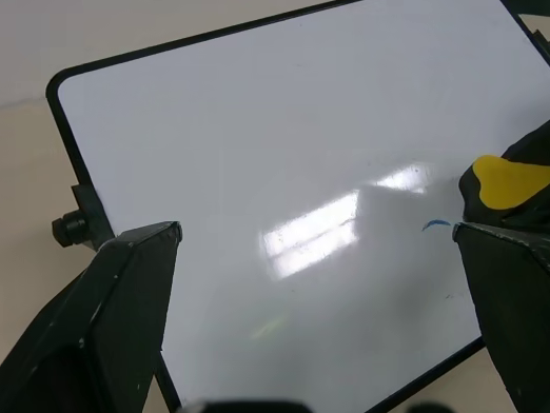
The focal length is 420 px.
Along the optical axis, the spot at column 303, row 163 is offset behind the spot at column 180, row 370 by 4 centimeters.
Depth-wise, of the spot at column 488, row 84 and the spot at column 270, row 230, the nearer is the spot at column 270, row 230.
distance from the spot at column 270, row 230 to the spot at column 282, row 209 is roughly 1 centimeter
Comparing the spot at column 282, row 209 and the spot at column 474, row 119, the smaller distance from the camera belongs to the spot at column 282, row 209.
